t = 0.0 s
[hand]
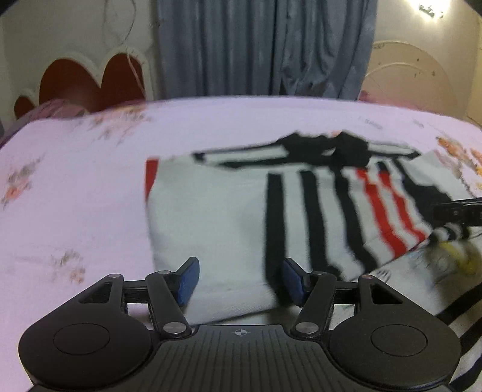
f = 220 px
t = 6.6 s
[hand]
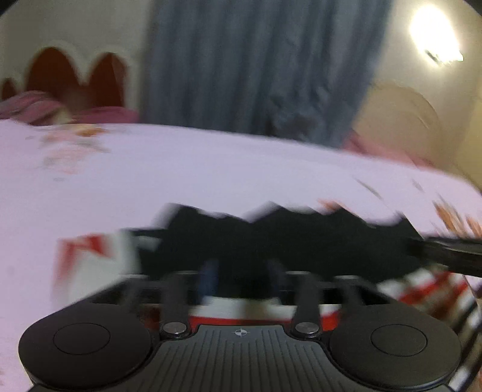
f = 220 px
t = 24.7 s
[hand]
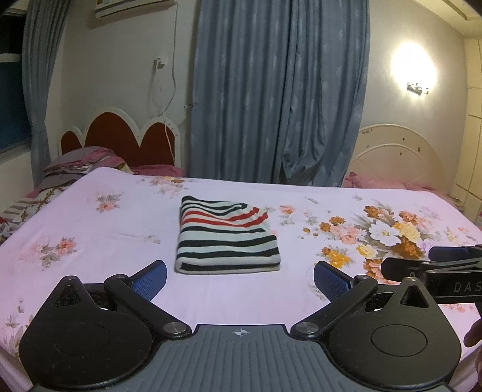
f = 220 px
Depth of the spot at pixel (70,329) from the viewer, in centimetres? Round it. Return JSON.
{"result_cm": 5}
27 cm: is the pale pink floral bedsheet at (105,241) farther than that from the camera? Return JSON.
{"result": true}
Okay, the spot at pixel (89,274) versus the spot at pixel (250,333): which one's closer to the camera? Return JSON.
{"result": "spot at pixel (250,333)"}
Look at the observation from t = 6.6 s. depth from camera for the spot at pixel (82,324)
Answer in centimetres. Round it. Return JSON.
{"result_cm": 5}
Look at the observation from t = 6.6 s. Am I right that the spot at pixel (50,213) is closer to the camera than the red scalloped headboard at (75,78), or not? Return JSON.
{"result": true}
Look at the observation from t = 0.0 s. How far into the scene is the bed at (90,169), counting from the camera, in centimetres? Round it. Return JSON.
{"result_cm": 28}
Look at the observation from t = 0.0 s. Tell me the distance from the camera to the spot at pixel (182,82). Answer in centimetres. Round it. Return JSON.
{"result_cm": 127}
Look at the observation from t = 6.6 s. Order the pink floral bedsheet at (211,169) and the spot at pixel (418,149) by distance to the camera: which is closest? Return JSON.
{"result": "pink floral bedsheet at (211,169)"}
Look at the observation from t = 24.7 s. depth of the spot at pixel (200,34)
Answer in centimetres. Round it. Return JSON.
{"result_cm": 144}
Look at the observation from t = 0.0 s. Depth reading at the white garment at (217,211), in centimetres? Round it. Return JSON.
{"result_cm": 21}
